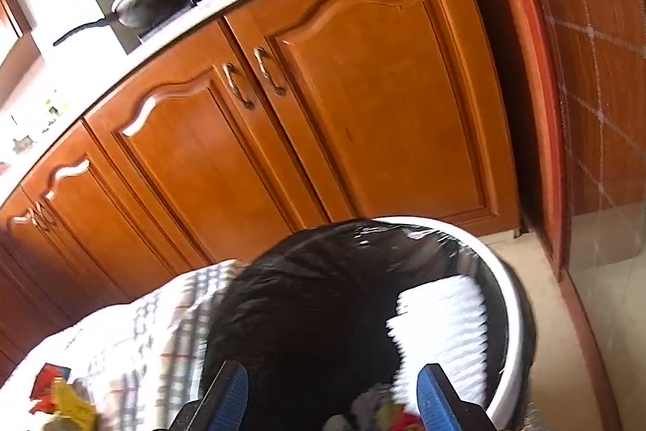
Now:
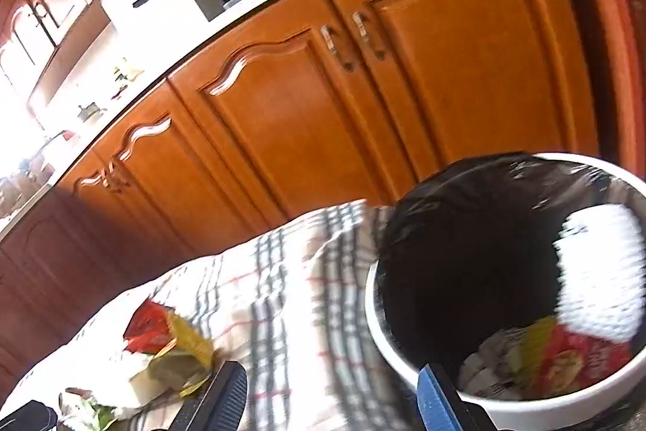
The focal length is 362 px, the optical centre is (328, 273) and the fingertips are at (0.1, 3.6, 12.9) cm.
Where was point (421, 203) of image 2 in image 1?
[259, 278]
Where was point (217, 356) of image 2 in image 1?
[98, 420]
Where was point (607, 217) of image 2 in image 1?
[443, 291]
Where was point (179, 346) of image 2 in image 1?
[64, 412]
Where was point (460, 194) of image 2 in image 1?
[302, 265]
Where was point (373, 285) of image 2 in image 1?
[204, 368]
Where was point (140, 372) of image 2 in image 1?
out of view
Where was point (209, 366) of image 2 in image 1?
out of view
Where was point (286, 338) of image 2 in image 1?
[144, 410]
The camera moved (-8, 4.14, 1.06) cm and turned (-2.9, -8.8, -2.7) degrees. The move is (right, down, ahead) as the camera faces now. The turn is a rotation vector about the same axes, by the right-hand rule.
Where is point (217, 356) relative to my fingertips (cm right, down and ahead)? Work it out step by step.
Match in image 1: (98, 420)
Lens distortion: too large to triangulate
Depth by eye ≈ 28.4 cm
Right of the camera ≈ -9.2 cm
Down from the camera ≈ 6.9 cm
Offset = (right, down, depth) - fingertips = (-9.2, 6.9, 28.4) - (0.1, 3.6, 12.9) = (-9.3, 3.3, 15.5) cm
Between the fingers? no
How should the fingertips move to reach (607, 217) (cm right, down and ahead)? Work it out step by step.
Match in image 1: (443, 291)
Lens distortion: too large to triangulate
Depth by eye ≈ 17.4 cm
Right of the camera ≈ 17.3 cm
Down from the camera ≈ -3.5 cm
Offset = (right, down, depth) - fingertips = (17.3, -3.5, 17.4) - (0.1, 3.6, 12.9) = (17.2, -7.1, 4.5) cm
Between the fingers? no
